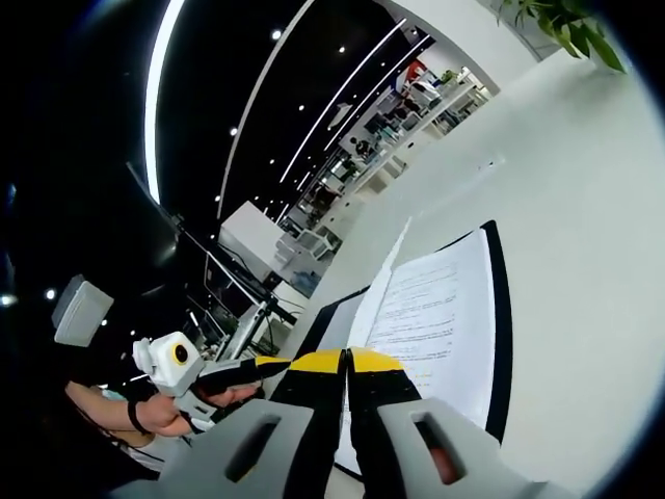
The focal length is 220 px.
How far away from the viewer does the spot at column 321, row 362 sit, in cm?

approximately 9.0 centimetres

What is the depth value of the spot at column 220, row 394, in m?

approximately 0.218 metres

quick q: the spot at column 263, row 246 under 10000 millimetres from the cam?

yes

